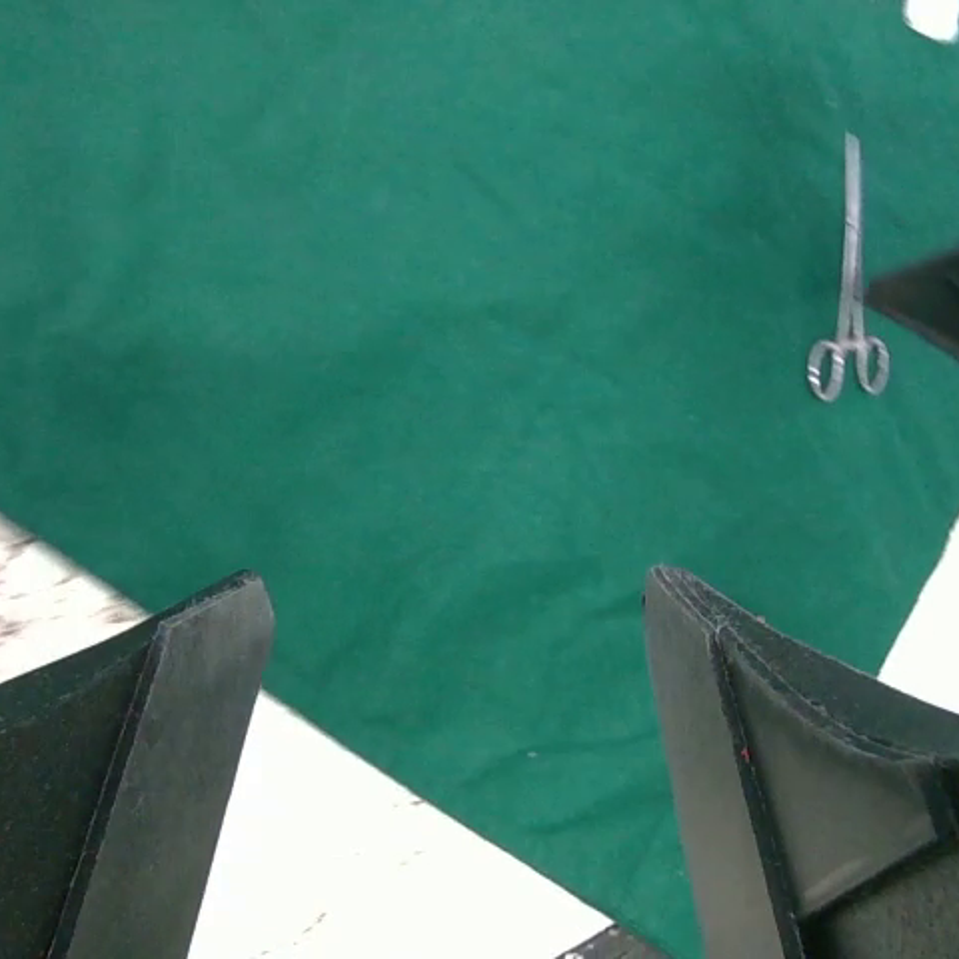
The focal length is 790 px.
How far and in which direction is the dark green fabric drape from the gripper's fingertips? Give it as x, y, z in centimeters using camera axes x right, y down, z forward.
(-1.8, -7.6, 10.4)
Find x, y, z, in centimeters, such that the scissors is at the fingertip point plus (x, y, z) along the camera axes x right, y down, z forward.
(20.5, -9.2, 25.9)
